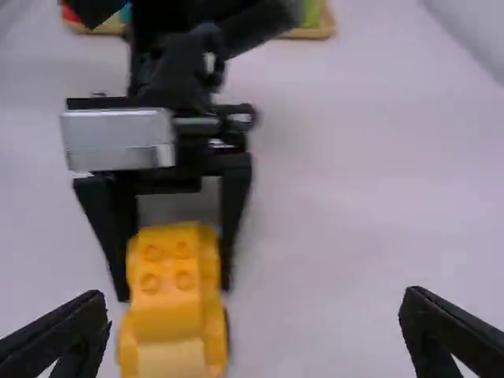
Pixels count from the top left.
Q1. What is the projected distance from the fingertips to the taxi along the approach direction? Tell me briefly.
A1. Something like 4.0 centimetres.

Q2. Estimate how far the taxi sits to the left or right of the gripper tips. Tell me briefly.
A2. Roughly 4.2 centimetres to the left.

